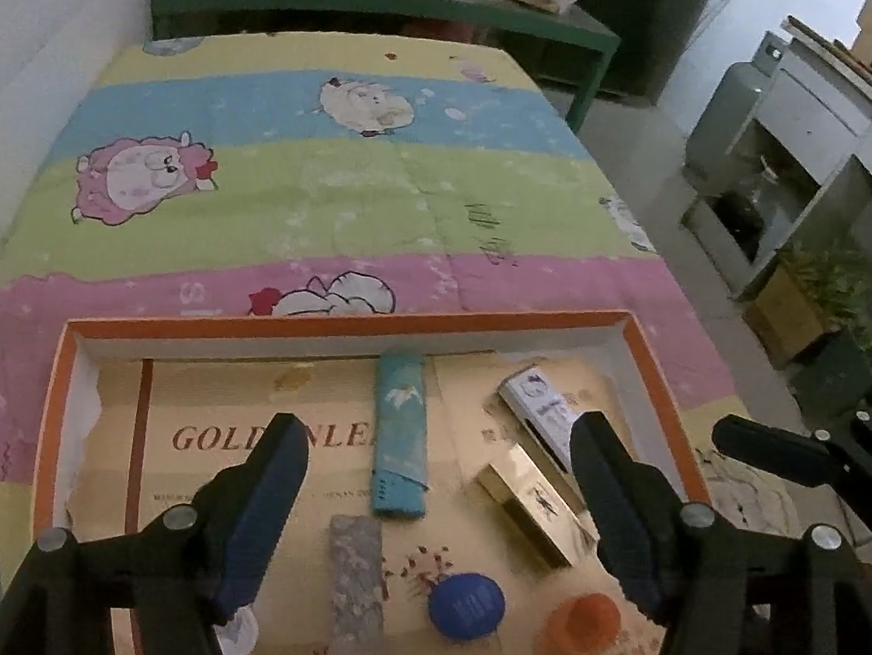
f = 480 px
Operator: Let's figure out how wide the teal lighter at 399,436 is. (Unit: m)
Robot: 0.023 m.
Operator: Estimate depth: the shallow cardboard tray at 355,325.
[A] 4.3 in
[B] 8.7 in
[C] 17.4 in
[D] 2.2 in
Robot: [B]
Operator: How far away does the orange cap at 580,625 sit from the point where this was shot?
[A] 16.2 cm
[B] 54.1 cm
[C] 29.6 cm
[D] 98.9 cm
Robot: [A]
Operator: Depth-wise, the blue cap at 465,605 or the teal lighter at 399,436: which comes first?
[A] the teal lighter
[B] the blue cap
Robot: [B]
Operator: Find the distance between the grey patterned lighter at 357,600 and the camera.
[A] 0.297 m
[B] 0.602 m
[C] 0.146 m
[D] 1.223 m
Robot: [C]
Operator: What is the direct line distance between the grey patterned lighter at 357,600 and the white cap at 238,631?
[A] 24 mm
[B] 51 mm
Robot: [B]
